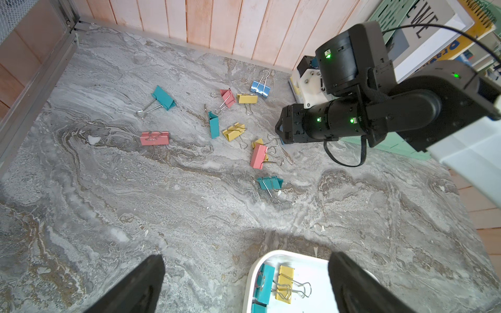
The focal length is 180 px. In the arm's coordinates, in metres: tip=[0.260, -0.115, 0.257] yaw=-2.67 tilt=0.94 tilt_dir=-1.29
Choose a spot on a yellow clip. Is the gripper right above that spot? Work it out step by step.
Yellow clip: at (235, 131)
Going straight down, the gripper lands at: (210, 253)
Offset right in the picture ≈ 0.035 m
Offset up in the picture ≈ 0.236 m
Picture right, in the arm's axes = (cos(yaw), sin(yaw)) = (cos(-2.67), sin(-2.67)) = (-0.891, -0.454)
Picture up, in the arm's axes = (-sin(yaw), cos(yaw)) = (0.454, -0.891)
Move = offset right · picture right + offset up · picture up = 0.035 · (-0.891, -0.454) + 0.236 · (0.454, -0.891) = (0.076, -0.226) m
Goal = tip + move = (0.260, -0.115) + (0.076, -0.226) = (0.336, -0.341) m
Length of the move = √(0.076² + (-0.226)²) = 0.238 m
Lined up (within 0.02 m)? 0.238 ≥ 0.02, so no
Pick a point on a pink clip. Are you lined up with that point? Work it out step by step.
Pink clip: at (155, 138)
Going straight down, the gripper lands at: (210, 253)
Offset right in the picture ≈ -0.124 m
Offset up in the picture ≈ 0.190 m
Picture right, in the arm's axes = (cos(yaw), sin(yaw)) = (cos(-2.67), sin(-2.67)) = (-0.891, -0.454)
Picture up, in the arm's axes = (-sin(yaw), cos(yaw)) = (0.454, -0.891)
Move = offset right · picture right + offset up · picture up = -0.124 · (-0.891, -0.454) + 0.190 · (0.454, -0.891) = (0.197, -0.113) m
Goal = tip + move = (0.260, -0.115) + (0.197, -0.113) = (0.457, -0.228) m
Length of the move = √(0.197² + (-0.113)²) = 0.227 m
Lined up (within 0.02 m)? 0.227 ≥ 0.02, so no
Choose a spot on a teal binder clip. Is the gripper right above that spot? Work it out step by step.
Teal binder clip: at (160, 96)
Going straight down, the gripper lands at: (210, 253)
Offset right in the picture ≈ -0.137 m
Offset up in the picture ≈ 0.299 m
Picture right, in the arm's axes = (cos(yaw), sin(yaw)) = (cos(-2.67), sin(-2.67)) = (-0.891, -0.454)
Picture up, in the arm's axes = (-sin(yaw), cos(yaw)) = (0.454, -0.891)
Move = offset right · picture right + offset up · picture up = -0.137 · (-0.891, -0.454) + 0.299 · (0.454, -0.891) = (0.258, -0.204) m
Goal = tip + move = (0.260, -0.115) + (0.258, -0.204) = (0.518, -0.319) m
Length of the move = √(0.258² + (-0.204)²) = 0.329 m
Lined up (within 0.02 m)? 0.329 ≥ 0.02, so no
